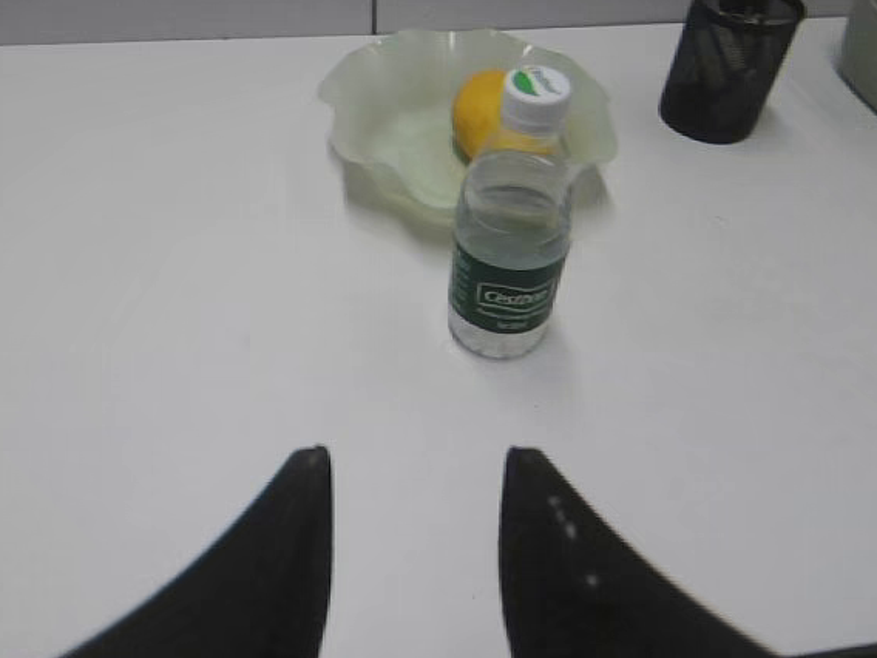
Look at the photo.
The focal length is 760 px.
In the pointing direction, the distance still to close between the jaws and the bottle is 0.262 metres.
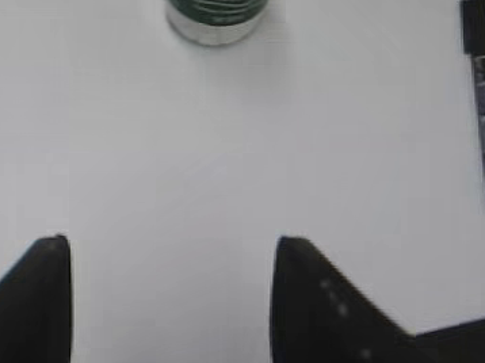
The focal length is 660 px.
In the pointing direction, the distance still to close between the jaws and the black pen at (476, 22) is 0.289 metres.
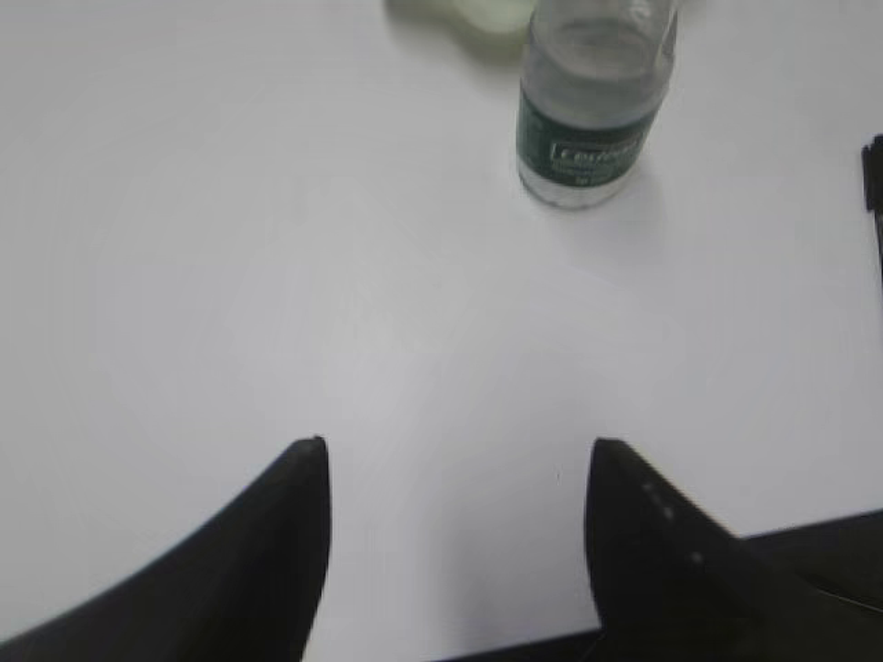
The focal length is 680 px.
In the pointing direction, the distance still to close between the jaws and the bottle at (599, 55) is 0.168 metres.
